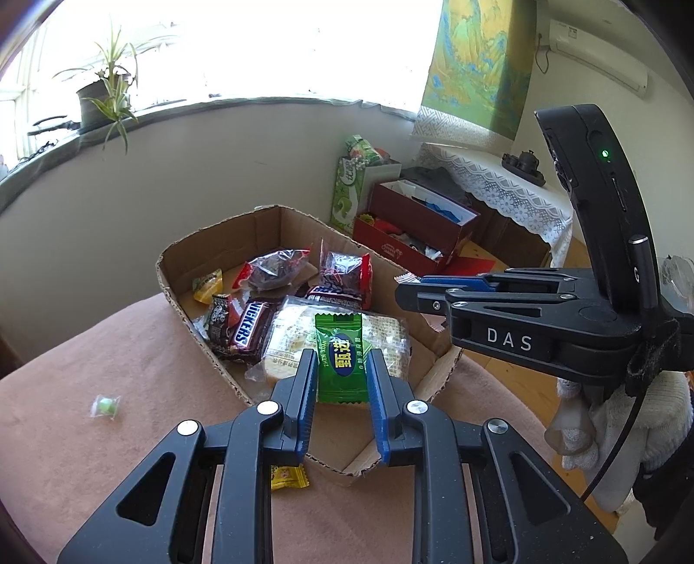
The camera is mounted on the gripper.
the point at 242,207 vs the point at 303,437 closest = the point at 303,437
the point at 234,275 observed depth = 29.5 cm
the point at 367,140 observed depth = 81.5 cm
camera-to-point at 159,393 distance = 17.9 cm
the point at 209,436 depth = 6.5 cm
